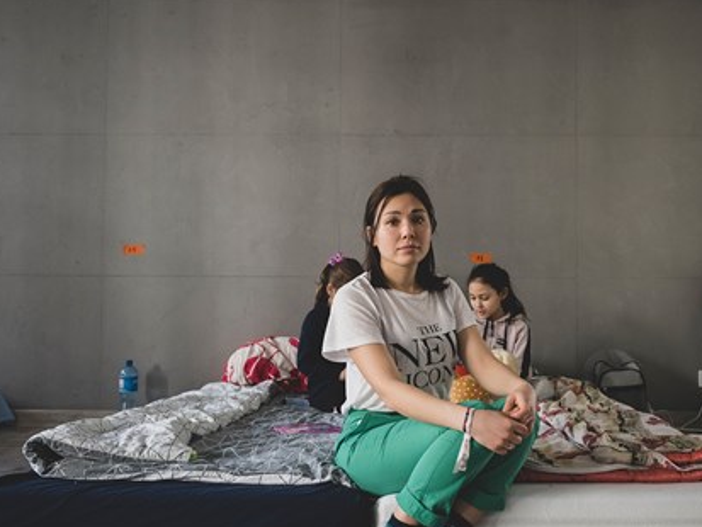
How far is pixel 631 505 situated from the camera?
5.76ft

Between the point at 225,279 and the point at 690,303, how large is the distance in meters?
2.73

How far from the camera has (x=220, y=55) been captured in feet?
14.2

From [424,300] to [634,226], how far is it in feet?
8.85

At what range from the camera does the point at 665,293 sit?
13.4 ft

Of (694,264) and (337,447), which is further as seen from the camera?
(694,264)

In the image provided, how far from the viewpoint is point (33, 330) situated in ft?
14.2

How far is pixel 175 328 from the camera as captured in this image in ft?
14.0

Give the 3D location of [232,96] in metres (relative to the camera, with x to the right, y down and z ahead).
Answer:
(-0.70, -0.99, 4.31)

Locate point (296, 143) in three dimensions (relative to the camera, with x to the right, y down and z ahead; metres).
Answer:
(-0.32, -0.71, 4.27)

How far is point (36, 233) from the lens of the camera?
4349 millimetres

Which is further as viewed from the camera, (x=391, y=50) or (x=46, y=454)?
(x=391, y=50)

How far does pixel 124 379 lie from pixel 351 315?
2761mm

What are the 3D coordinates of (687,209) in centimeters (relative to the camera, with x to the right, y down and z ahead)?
(197, -31, 411)

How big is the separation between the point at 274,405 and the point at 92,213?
6.14ft

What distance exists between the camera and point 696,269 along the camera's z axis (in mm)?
4077

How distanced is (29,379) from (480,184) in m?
2.89

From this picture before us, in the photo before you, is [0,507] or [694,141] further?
[694,141]

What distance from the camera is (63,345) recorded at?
432 cm

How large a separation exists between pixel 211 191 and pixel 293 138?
22.6 inches

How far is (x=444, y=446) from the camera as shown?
5.19ft
